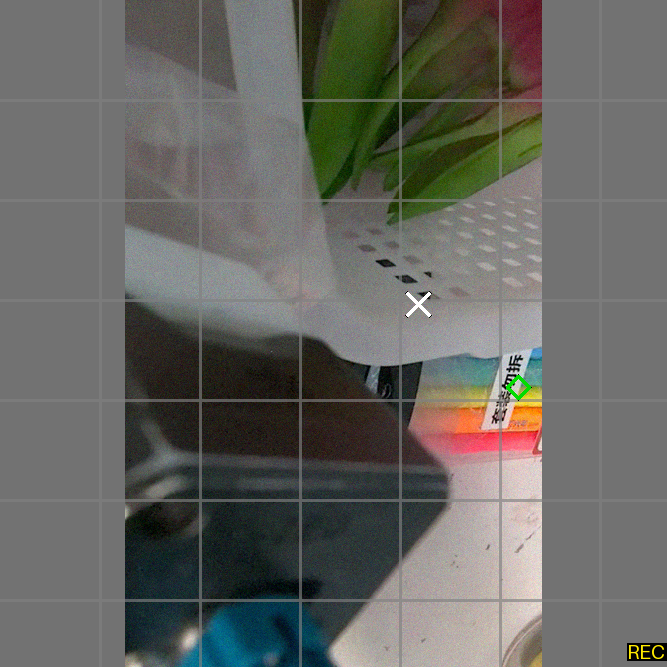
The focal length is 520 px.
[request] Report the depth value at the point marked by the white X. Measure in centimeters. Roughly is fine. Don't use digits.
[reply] seventeen centimetres
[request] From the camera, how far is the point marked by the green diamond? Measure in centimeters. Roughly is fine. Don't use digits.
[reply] thirty centimetres
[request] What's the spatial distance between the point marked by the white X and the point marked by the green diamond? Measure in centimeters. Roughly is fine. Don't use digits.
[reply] sixteen centimetres
